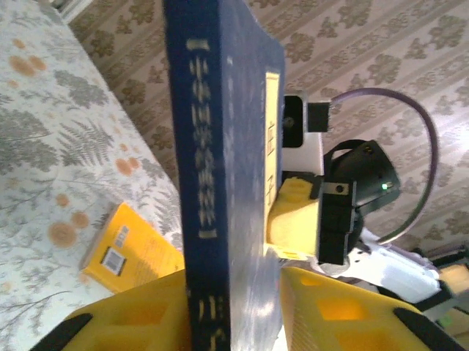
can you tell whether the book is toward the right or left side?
left
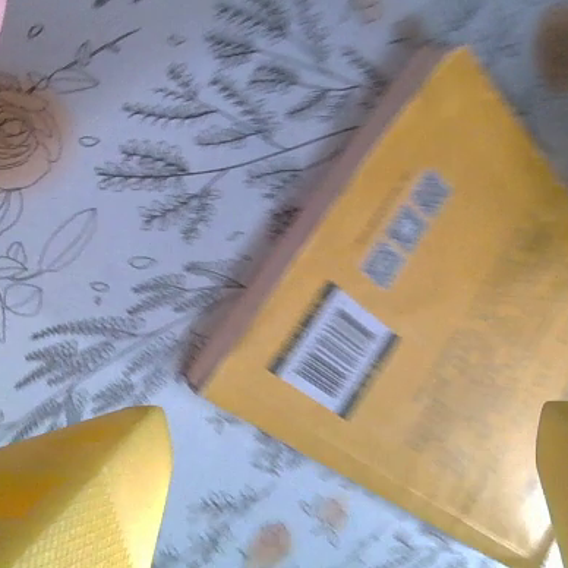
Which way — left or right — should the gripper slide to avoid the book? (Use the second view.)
left
